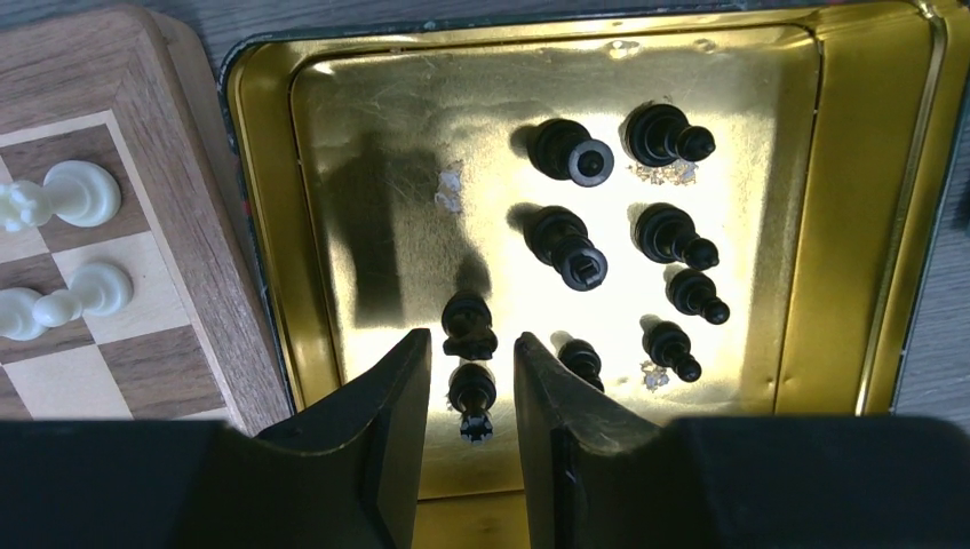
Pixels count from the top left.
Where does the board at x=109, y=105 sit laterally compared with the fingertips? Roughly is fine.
left by 10 centimetres
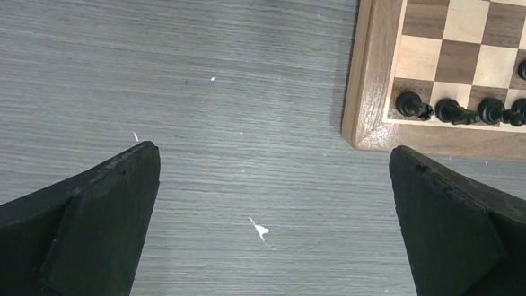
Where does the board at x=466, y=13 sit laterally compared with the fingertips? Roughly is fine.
right by 13 centimetres
